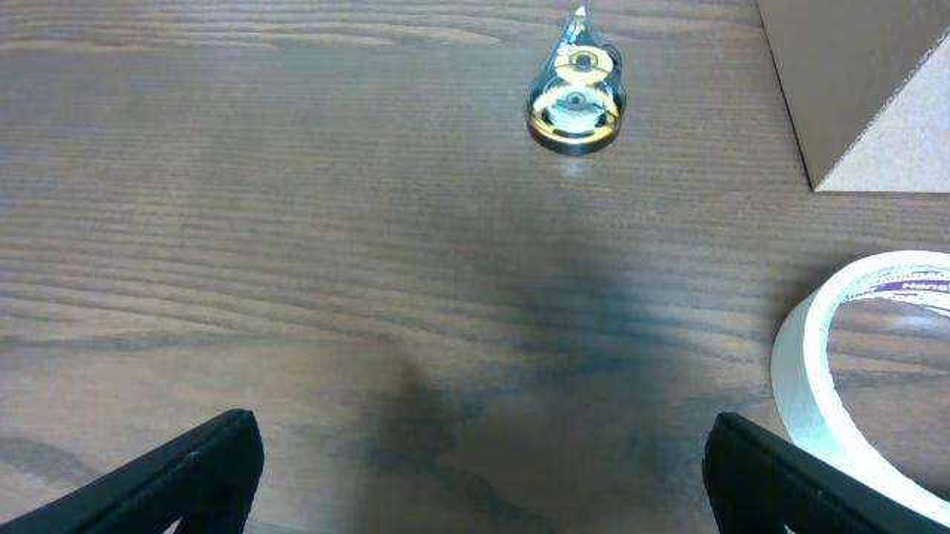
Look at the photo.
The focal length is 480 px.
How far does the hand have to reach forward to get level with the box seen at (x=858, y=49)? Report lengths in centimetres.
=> 11.9
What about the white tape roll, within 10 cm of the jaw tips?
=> no
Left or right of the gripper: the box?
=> right
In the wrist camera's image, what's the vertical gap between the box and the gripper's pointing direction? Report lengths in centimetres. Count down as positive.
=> -6.7
